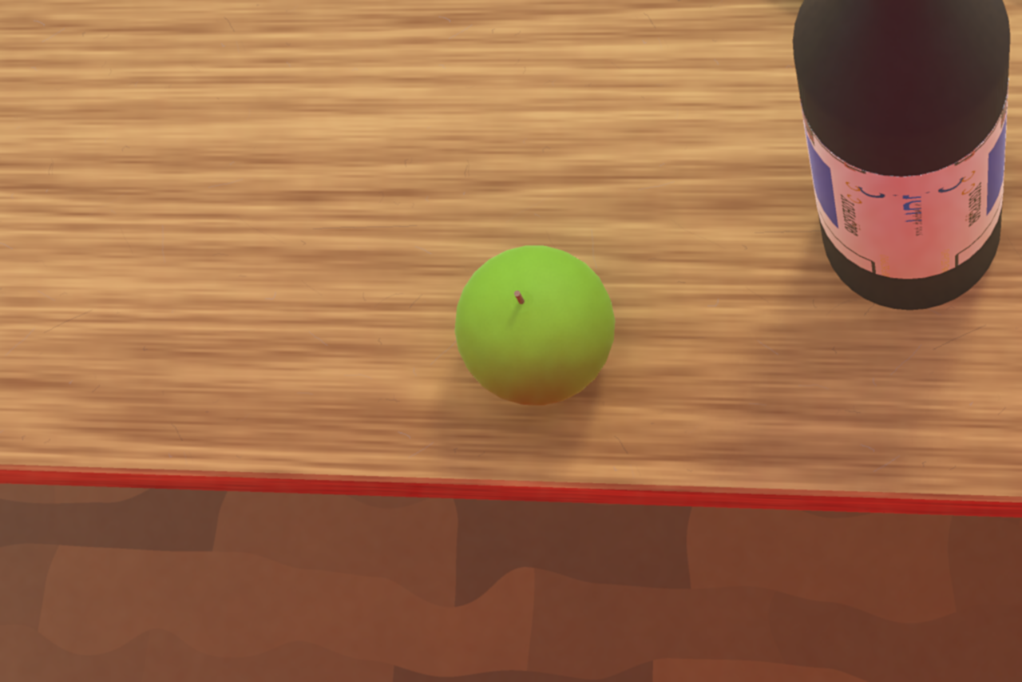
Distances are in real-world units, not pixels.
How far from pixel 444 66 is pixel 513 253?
0.434 ft

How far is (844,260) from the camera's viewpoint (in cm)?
94.3

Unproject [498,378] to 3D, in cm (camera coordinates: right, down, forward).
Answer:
(-0.5, 1.5, 94.0)

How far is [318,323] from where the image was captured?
1.013 m

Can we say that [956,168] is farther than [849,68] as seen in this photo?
Yes

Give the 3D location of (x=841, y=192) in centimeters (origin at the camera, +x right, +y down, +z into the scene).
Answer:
(12.6, -5.7, 86.4)

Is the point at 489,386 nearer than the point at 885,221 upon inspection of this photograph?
No

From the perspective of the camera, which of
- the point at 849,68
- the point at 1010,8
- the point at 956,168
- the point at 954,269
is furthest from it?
the point at 1010,8

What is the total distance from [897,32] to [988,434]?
244mm

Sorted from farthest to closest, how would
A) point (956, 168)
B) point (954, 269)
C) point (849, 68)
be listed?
point (954, 269) > point (956, 168) > point (849, 68)

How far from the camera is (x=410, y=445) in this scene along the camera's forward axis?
3.240 ft

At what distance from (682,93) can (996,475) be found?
222 mm

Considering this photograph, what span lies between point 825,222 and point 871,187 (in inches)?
3.39

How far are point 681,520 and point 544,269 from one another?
83.7 cm

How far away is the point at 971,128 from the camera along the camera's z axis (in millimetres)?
803

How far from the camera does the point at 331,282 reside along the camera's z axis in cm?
101.9

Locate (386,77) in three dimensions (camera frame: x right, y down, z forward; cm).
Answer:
(-5.8, -12.1, 104.6)

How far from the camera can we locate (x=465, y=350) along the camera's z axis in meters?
0.947

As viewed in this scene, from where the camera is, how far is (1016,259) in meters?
0.963

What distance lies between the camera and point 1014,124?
0.982 metres

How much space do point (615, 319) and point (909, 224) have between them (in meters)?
0.164

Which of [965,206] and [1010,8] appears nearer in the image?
[965,206]

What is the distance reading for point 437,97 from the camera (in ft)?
3.404
